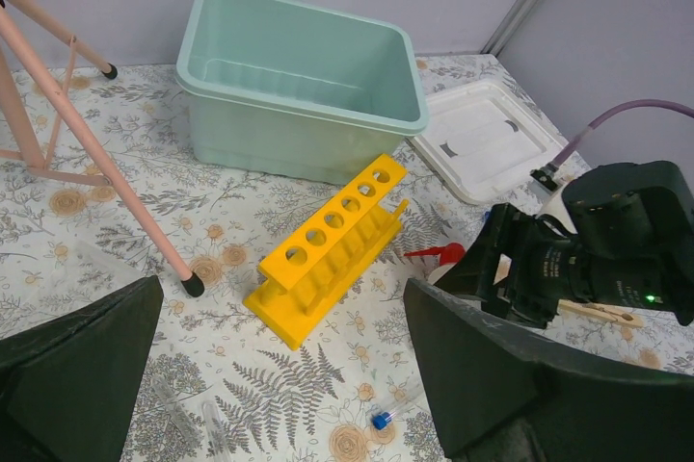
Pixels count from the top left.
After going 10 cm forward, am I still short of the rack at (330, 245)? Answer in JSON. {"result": true}
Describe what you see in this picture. A robot gripper hovers over a table with a yellow test tube rack, a pale green tub, a white tray, some clear tubes and a second black robotic device on the right.
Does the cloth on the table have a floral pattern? Yes, it is printed with flowers and fern leaves.
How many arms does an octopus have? Eight
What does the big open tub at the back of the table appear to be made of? Plastic
